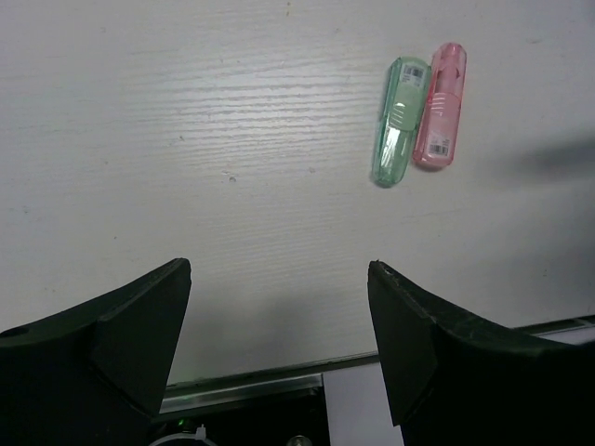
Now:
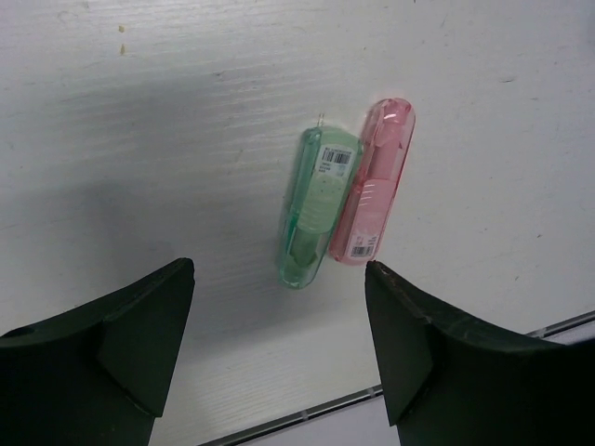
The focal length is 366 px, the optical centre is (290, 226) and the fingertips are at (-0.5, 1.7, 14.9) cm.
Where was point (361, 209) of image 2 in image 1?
[433, 114]
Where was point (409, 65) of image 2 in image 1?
[457, 26]
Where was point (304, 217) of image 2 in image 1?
[393, 118]
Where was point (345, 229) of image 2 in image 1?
[423, 131]
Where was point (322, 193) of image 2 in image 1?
[405, 98]
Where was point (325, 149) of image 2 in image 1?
[405, 66]
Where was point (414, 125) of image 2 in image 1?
[466, 60]
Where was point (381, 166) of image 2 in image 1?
[445, 84]
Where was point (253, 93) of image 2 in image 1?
[358, 39]
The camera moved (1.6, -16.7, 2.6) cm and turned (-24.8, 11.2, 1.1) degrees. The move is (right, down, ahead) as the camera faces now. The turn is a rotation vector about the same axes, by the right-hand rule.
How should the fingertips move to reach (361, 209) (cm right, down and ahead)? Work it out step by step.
Same point in image 1: (433, 114)
Lens distortion: small
Without the rotation = (433, 114) rotated by (24.8, -11.2, -1.1) degrees = (377, -89)
Parallax in y = -89 - 209 = -298 px
Pixels from centre = -89 - 226 = -315 px
Depth = (focal length * move down - pixels from centre * move ahead) / parallax = (366 * (-16.7) - (-315) * 2.6) / (-298) = (-6112.2 - (-819)) / (-298) = -5293.2 / (-298) = 17.8 cm
Right of the camera = (x - centre x) * depth / focal length = (361 - 290) * 17.8 / 366 = 3.5 cm
Down from the camera = (y - centre y) * depth / focal length = (209 - 226) * 17.8 / 366 = -0.8 cm
Offset = (right, down, depth) - fingertips = (3.5, -0.8, 17.8) - (-0.5, 1.7, 14.9) = (4.0, -2.5, 2.9) cm
Is that point where the fingertips would close? no
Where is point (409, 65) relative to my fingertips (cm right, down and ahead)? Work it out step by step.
Same point in image 1: (457, 26)
Lens distortion: small
Without the rotation = (457, 26) rotated by (24.8, -11.2, -1.1) degrees = (422, -235)
Parallax in y = -235 - 65 = -300 px
Pixels from centre = -235 - 226 = -461 px
Depth = (focal length * move down - pixels from centre * move ahead) / parallax = (366 * (-16.7) - (-461) * 2.6) / (-300) = (-6112.2 - (-1198.6)) / (-300) = -4913.6 / (-300) = 16.4 cm
Right of the camera = (x - centre x) * depth / focal length = (409 - 290) * 16.4 / 366 = 5.3 cm
Down from the camera = (y - centre y) * depth / focal length = (65 - 226) * 16.4 / 366 = -7.2 cm
Offset = (right, down, depth) - fingertips = (5.3, -7.2, 16.4) - (-0.5, 1.7, 14.9) = (5.8, -8.9, 1.5) cm
Is that point where the fingertips would close? no
